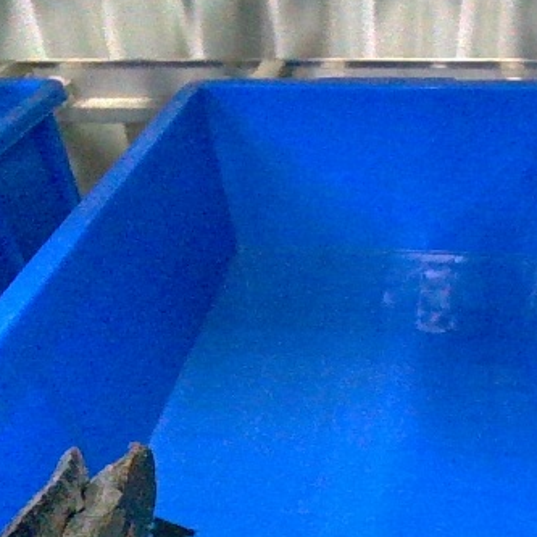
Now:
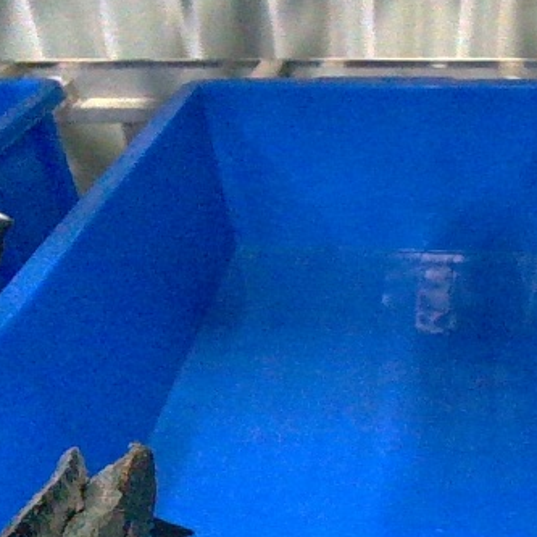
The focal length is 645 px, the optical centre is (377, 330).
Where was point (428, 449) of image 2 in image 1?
[429, 449]
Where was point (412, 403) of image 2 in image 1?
[413, 404]
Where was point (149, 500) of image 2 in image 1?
on the gripper
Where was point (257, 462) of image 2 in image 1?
[258, 461]
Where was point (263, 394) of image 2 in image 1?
[265, 394]
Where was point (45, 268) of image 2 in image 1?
[49, 268]
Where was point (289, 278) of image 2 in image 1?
[290, 278]
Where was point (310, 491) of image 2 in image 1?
[312, 490]
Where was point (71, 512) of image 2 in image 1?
on the gripper
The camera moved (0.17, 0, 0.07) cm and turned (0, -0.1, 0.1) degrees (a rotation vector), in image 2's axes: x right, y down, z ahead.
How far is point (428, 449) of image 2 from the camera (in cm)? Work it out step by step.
In image 1: (429, 449)
Lens distortion: small
With the camera's turn undone = (429, 449) rotated by (0, 0.1, -0.1) degrees = (430, 449)
Parallax in x = 430 - 428 = 2 px, too small to triangulate
Depth ≈ 47.0 cm
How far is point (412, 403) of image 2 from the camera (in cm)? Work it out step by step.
In image 1: (413, 404)
Lens distortion: small
With the camera's turn undone = (413, 404) rotated by (0, 0.1, -0.1) degrees = (414, 404)
Parallax in x = 414 - 412 = 2 px, too small to triangulate
Depth ≈ 50.5 cm
